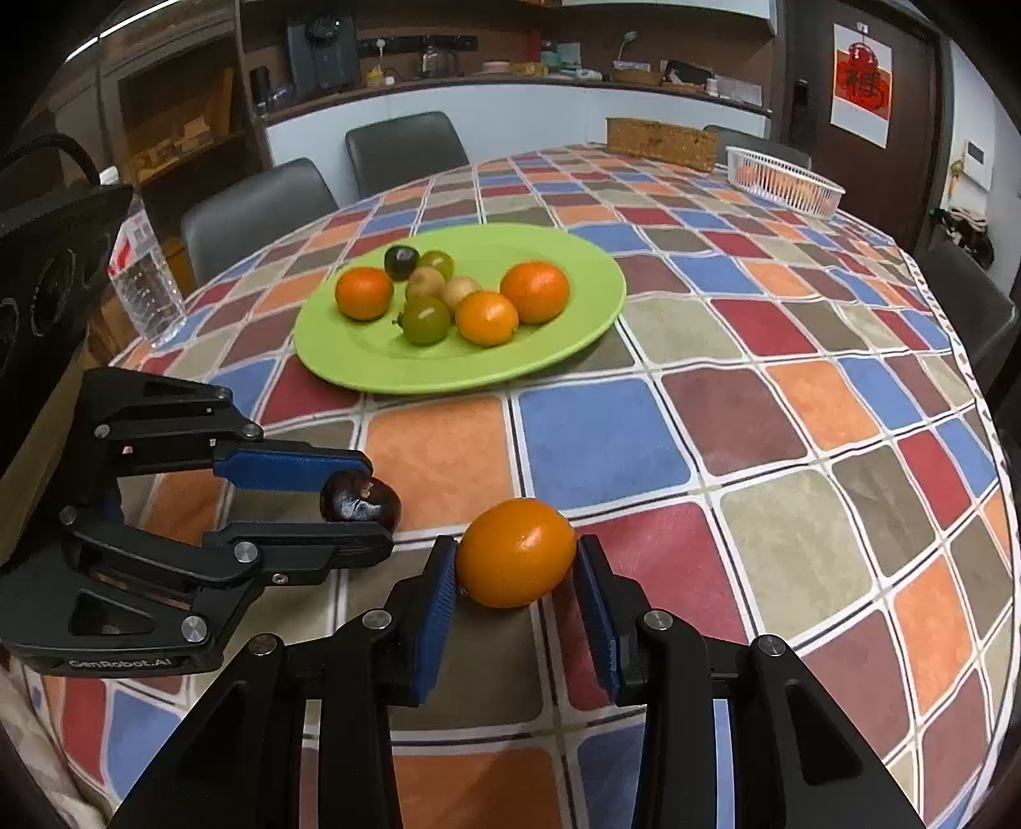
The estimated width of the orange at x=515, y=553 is 3.3 centimetres.
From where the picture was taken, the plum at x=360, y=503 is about 12.2 centimetres away.
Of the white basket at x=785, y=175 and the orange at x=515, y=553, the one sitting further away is the white basket.
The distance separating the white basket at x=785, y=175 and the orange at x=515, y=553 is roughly 78.3 centimetres.
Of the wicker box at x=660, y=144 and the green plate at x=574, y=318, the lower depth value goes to the green plate.
